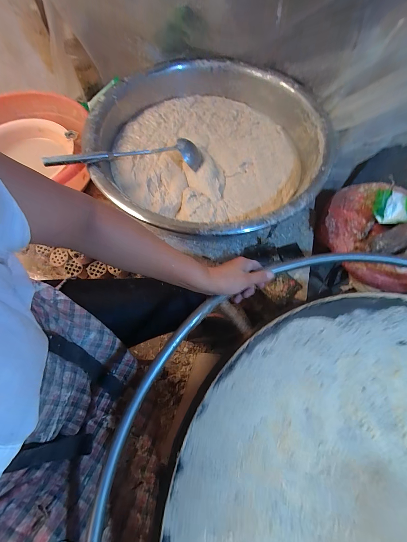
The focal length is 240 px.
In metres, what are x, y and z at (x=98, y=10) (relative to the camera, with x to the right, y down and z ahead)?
(-0.297, -0.736, 0.675)

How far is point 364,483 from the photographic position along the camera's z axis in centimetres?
29.0

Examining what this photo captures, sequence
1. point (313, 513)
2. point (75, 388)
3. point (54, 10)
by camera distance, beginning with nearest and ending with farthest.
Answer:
point (313, 513), point (75, 388), point (54, 10)

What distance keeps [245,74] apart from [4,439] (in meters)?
0.91

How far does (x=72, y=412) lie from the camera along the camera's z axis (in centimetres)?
41.5

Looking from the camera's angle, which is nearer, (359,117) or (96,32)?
(359,117)

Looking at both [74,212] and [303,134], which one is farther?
[303,134]

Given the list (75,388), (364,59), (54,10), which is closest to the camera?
(75,388)

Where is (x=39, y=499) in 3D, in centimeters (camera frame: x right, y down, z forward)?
(-24.3, 34.0, 35.5)

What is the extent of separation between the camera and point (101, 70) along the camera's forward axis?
2.577 ft

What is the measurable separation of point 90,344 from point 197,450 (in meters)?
0.28

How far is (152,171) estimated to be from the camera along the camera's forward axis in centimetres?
63.8

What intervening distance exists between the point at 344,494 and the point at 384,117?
0.75 m

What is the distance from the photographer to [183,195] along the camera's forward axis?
0.58 meters

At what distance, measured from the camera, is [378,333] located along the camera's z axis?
0.36m

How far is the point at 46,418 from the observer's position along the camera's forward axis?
0.35 m

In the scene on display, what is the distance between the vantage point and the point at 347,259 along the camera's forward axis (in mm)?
453

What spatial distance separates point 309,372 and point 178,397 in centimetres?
88.5

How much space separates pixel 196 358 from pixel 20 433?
0.96 meters

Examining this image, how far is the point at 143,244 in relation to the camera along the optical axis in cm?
36.2

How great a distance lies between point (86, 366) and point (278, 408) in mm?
347

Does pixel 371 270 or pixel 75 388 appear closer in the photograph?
pixel 75 388

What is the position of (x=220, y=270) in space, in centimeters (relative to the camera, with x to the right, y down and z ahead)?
(2.9, -0.2, 40.1)
